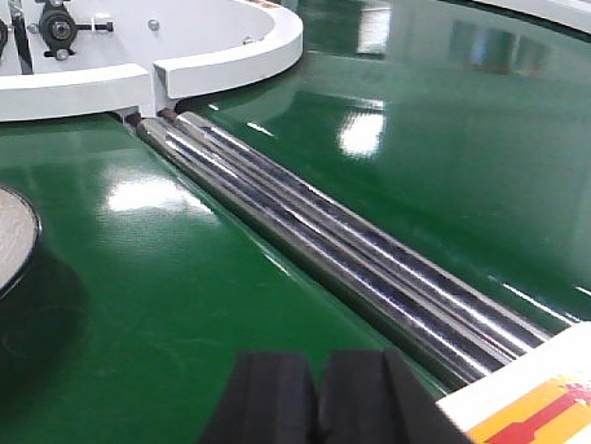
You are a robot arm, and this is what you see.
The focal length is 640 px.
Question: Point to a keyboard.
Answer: I don't see a keyboard.

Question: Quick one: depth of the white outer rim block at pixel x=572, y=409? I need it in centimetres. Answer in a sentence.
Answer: The range from the camera to the white outer rim block at pixel x=572, y=409 is 21.4 centimetres.

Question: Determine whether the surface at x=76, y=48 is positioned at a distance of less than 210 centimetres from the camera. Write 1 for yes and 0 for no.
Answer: 1

